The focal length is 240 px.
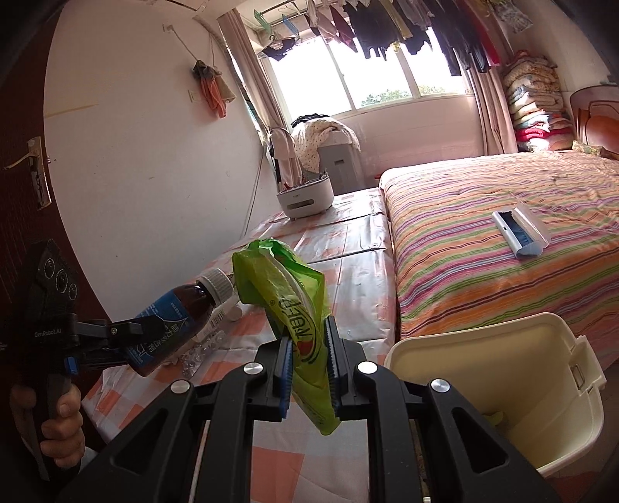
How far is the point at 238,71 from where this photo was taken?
1.317 meters

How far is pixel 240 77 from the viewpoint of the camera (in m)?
1.333

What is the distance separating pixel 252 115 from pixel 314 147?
663 mm

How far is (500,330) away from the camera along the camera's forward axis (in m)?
0.182

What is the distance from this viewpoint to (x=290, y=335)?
10.8cm

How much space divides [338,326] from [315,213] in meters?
0.634

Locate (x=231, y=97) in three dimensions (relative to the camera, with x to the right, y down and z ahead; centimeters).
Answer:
(-46.8, -100.1, 112.1)

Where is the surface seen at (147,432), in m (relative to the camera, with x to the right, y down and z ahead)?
(-0.049, 0.051, 0.045)

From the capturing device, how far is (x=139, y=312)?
2.122 ft

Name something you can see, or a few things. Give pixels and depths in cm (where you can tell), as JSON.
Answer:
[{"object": "cream trash bin", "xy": [503, 387]}, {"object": "striped bed", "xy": [503, 240], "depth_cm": 30.6}, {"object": "green plastic wrapper", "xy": [293, 309], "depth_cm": 11.2}, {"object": "glasses case", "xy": [520, 228]}]

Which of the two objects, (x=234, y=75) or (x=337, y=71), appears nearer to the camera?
(x=234, y=75)

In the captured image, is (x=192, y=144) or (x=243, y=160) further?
(x=243, y=160)

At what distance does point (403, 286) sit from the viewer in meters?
0.384

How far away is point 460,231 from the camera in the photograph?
1.284 ft

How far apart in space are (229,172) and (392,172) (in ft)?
3.148

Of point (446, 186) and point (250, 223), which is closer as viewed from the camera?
point (446, 186)

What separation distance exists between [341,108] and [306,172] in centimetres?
100.4

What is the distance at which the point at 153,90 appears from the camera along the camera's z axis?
0.694 metres
